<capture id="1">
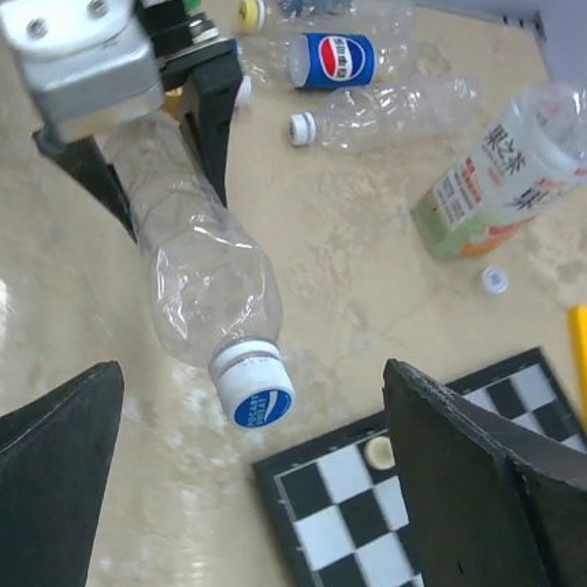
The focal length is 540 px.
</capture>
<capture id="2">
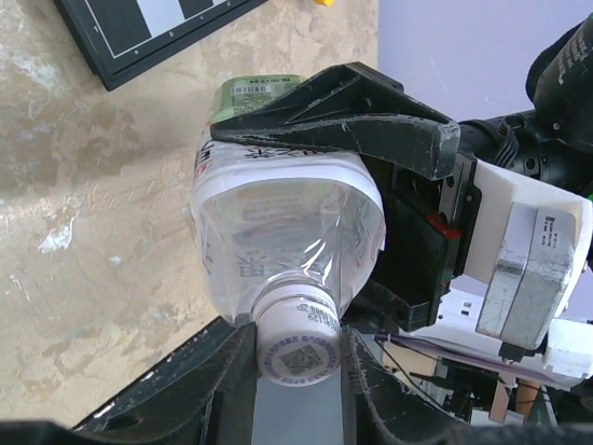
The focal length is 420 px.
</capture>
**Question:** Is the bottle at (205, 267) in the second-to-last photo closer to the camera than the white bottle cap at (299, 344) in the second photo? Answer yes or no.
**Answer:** No.

